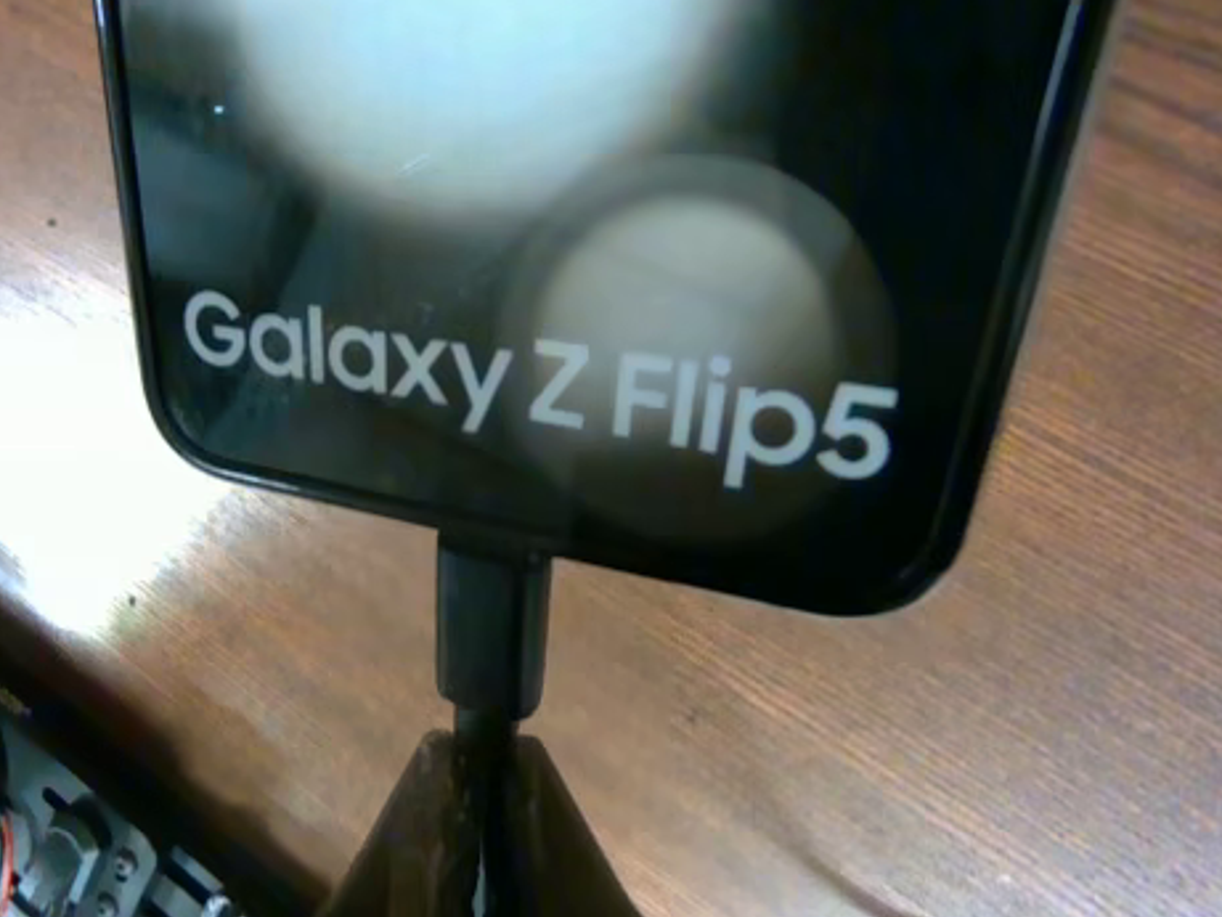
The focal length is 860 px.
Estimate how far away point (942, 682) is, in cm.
23.5
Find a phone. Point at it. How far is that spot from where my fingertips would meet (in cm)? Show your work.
Where the fingertips would meet: pixel (492, 776), depth ≈ 9.5 cm
Phone: pixel (587, 245), depth ≈ 6.0 cm
Forward = object depth − fingertip depth = 6.0 − 9.5 = -3.5 cm
Right of the fingertips ≈ 0.7 cm
Down from the fingertips ≈ -5.0 cm
Distance = √(forward² + right² + down²) = √((-3.5)² + 0.7² + (-5.0)²) = 6.1 cm
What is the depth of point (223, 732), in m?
0.317
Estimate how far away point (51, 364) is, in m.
0.336
